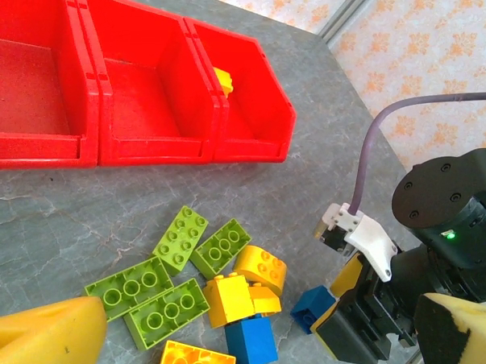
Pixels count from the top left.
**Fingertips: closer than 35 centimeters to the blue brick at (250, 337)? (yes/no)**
Yes.

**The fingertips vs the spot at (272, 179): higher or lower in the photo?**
Lower.

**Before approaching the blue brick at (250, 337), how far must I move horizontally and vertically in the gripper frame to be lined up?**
Left: 0.6 centimeters, down: 16.6 centimeters.

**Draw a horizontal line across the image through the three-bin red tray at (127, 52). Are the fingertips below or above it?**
Below.

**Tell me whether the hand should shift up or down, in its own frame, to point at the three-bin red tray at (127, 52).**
Up.

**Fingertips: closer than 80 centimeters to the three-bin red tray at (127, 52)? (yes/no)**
Yes.

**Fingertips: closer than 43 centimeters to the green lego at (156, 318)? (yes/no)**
Yes.

